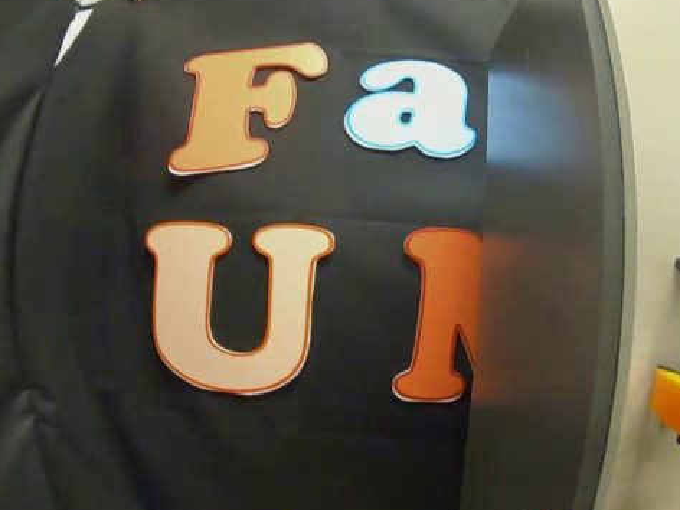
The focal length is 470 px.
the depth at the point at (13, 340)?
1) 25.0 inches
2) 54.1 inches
1

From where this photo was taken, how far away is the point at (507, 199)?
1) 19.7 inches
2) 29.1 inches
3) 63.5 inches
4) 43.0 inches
1

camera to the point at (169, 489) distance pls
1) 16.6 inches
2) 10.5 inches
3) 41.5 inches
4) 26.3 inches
4

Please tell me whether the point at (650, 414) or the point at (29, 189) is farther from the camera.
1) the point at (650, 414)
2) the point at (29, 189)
2

